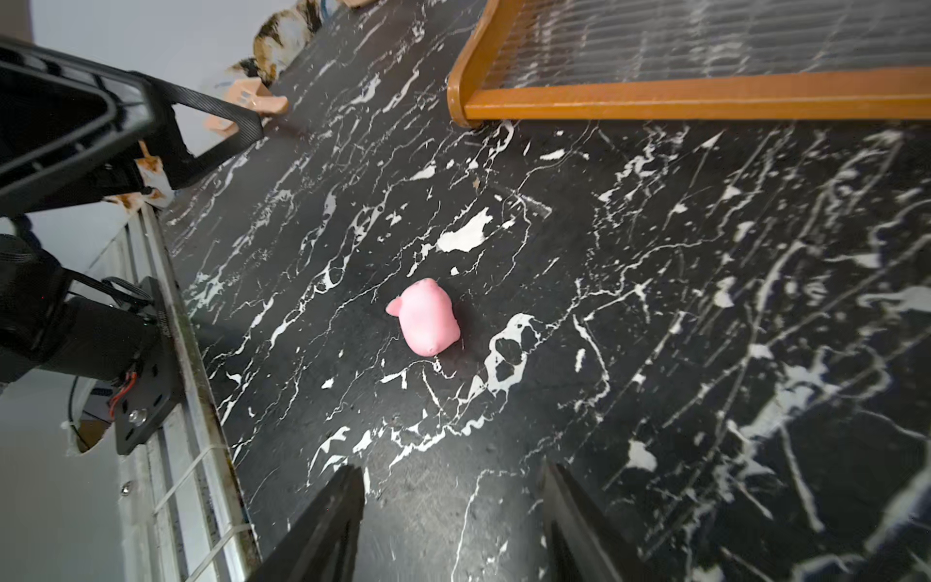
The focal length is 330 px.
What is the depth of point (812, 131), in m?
0.154
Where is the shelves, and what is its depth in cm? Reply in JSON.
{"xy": [655, 96], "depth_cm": 17.0}
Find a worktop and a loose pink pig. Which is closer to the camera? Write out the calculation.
Worktop: pixel (706, 312), depth ≈ 14.4 cm
Loose pink pig: pixel (427, 318), depth ≈ 17.7 cm
Comparison: 14.4 < 17.7
Closer to the camera: worktop
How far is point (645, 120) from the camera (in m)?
0.192
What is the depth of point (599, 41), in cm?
22.8
